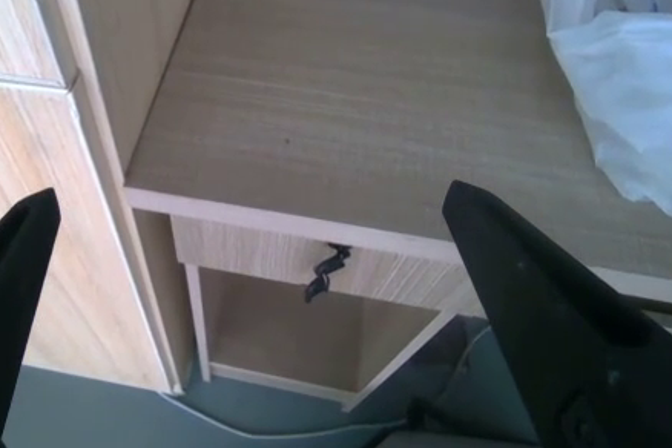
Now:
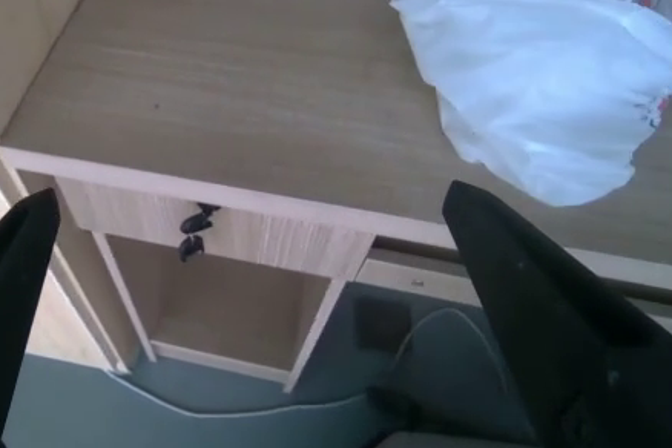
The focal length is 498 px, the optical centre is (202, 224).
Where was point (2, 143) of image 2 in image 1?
[127, 183]
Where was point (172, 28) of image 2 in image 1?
[286, 54]
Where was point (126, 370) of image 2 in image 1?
[181, 391]
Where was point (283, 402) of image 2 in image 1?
[342, 422]
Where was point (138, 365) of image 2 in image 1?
[191, 386]
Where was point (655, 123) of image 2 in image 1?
out of view
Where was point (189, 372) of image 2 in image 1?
[244, 391]
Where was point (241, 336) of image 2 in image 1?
[302, 356]
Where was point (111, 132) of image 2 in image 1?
[243, 170]
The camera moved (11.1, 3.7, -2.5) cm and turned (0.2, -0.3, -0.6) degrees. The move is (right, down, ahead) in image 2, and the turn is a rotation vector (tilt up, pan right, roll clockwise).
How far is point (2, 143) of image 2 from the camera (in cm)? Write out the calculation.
In image 1: (127, 183)
Lens distortion: small
With the camera's turn undone = (127, 183) rotated by (-0.2, 0.3, 0.6) degrees = (130, 184)
Disparity in x = 130 - 2 = 128 px
Pixels from centre = 130 - 202 = -72 px
Depth = (focal length × move right - pixels from centre × move ahead) / disparity = (498 × 11.1 - (-72) × (-2.5)) / 128 = (5527.8 - 180) / 128 = 5347.8 / 128 = 41.8 cm
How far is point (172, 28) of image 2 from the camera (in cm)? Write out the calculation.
In image 1: (286, 54)
Lens distortion: small
With the camera's turn undone = (286, 54) rotated by (-0.2, 0.3, 0.6) degrees = (290, 57)
Disparity in x = 290 - 172 = 118 px
Pixels from centre = 290 - 202 = 88 px
Depth = (focal length × move right - pixels from centre × move ahead) / disparity = (498 × 11.1 - 88 × (-2.5)) / 118 = (5527.8 - (-220)) / 118 = 5747.8 / 118 = 48.7 cm
